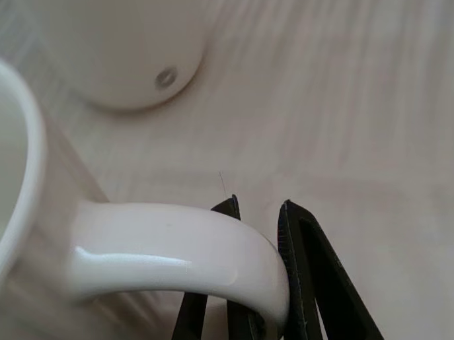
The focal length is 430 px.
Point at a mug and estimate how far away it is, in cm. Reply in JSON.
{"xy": [121, 35], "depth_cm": 15.9}
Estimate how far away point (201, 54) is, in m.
0.202
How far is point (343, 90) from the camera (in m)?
0.192
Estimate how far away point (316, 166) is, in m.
0.176
